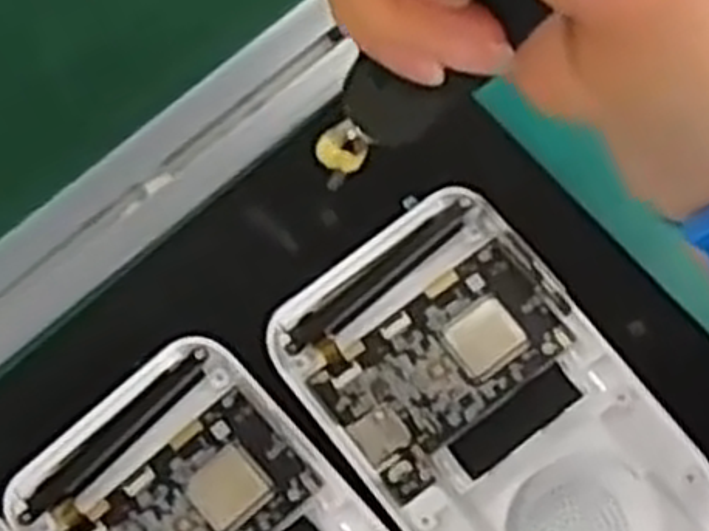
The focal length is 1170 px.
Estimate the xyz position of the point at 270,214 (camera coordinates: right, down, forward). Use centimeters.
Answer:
(-3.1, -1.9, 44.2)

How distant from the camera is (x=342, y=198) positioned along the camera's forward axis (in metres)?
0.443

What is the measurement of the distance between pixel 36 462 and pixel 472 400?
153 mm

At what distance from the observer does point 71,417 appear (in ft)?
1.332

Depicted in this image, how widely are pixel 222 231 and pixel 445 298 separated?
87 millimetres

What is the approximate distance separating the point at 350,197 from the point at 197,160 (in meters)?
0.069

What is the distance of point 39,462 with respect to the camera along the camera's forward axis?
398 mm

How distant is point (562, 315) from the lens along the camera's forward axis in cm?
41.7

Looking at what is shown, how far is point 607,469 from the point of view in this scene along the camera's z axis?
0.399m

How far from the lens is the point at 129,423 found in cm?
40.6

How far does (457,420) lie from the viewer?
40.7 centimetres

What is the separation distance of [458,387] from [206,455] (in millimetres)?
92

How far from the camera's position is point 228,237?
0.438m

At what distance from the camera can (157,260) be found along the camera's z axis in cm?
43.1

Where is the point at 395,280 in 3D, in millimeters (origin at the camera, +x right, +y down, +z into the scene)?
(15, 6, 420)

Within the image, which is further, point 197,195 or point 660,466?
point 197,195

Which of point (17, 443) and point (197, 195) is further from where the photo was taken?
point (197, 195)

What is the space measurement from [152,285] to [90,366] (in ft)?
0.122

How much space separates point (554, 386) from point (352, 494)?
0.082 meters

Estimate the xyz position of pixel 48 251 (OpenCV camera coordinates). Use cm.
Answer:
(-12.3, -0.5, 47.6)

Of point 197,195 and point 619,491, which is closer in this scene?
point 619,491
